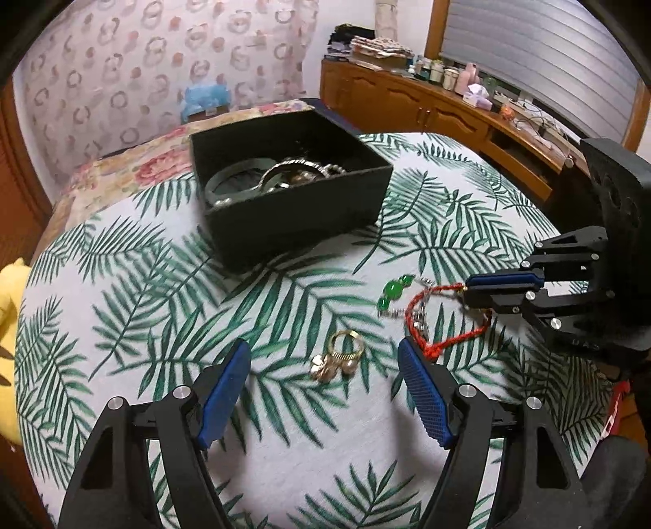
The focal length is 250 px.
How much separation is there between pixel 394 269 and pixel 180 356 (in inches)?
6.16

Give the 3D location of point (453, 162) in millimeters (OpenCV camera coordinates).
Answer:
(184, -164, 299)

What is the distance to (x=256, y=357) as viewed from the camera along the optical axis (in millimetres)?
134

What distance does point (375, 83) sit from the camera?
4.120ft

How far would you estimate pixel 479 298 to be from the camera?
0.491ft

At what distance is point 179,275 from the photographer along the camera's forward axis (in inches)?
6.26

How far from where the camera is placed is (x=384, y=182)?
16.6 cm

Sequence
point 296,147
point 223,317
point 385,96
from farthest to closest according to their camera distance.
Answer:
point 385,96 → point 296,147 → point 223,317

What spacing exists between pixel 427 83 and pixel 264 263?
1.663 metres

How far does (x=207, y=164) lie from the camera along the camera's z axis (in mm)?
200

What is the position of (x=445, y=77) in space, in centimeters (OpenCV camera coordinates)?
(75.9, -126.1, 107.1)

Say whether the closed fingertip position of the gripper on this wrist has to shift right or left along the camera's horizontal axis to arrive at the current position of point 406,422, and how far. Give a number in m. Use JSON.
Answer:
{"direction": "right", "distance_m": 0.046}

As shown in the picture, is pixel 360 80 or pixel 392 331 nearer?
pixel 392 331

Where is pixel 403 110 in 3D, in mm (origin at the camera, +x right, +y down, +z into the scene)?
(462, -991, 1205)

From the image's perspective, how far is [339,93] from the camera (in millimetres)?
1580

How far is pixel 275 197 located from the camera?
0.132m

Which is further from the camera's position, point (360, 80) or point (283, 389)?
point (360, 80)

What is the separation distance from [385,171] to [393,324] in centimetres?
10.2

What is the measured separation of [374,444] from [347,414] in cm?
2.4

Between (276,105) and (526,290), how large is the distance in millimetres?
1442

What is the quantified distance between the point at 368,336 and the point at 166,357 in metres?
0.126

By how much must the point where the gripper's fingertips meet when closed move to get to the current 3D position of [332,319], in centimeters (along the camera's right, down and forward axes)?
(0.4, -0.9, 2.2)

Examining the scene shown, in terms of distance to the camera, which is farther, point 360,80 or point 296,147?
point 360,80

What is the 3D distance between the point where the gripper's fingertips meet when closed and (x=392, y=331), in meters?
0.047

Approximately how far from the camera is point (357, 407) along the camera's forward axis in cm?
12.3

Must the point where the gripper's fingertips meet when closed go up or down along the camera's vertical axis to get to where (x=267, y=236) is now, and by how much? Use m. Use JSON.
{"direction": "up", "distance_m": 0.060}

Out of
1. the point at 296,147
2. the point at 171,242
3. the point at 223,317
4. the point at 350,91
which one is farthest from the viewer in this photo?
the point at 350,91
